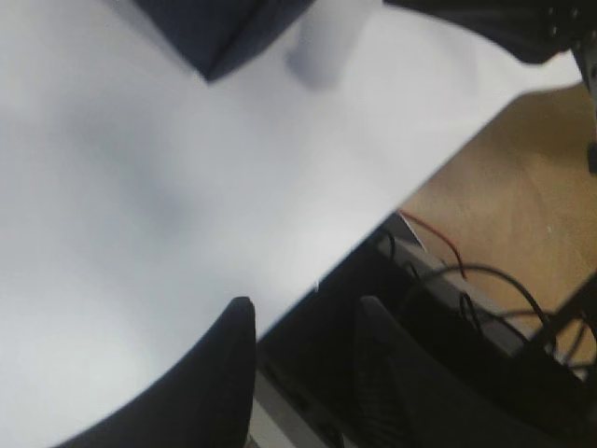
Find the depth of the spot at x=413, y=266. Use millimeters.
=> 735 millimeters
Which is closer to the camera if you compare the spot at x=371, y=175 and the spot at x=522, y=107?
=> the spot at x=371, y=175
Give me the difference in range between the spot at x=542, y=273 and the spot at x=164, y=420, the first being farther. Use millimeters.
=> 1146 millimeters
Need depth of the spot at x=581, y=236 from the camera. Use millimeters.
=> 1250 millimeters
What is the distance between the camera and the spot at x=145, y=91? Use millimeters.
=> 225 millimeters
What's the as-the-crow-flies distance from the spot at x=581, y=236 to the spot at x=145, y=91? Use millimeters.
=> 1331 millimeters
